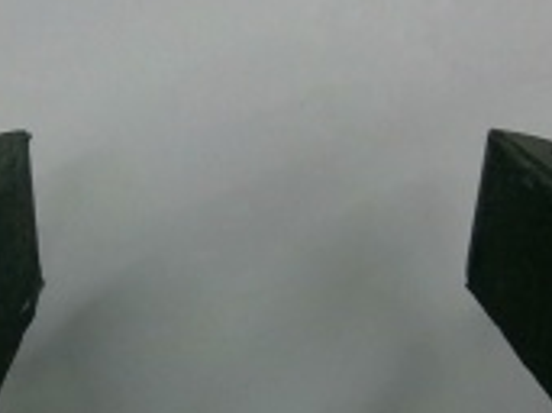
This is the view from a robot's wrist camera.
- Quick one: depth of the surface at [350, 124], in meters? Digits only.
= 0.145
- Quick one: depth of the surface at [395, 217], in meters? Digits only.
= 0.138
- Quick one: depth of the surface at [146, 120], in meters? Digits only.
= 0.142
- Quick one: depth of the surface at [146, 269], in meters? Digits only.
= 0.131
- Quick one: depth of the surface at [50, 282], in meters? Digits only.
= 0.128
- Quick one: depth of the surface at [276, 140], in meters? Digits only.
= 0.142
